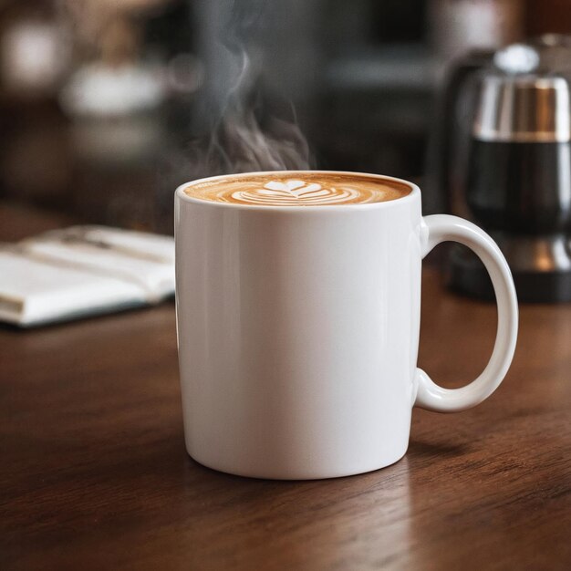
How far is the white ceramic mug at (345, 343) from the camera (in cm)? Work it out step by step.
Endpoints: (176, 320), (519, 320)
Actual span ≈ 11.1 cm
Span in the image = 519 - 176 = 343 px
Focal length ≈ 1620 px
Distance = focal length * actual span / span in the image = 1620 * 11.1 / 343 = 52.4 cm
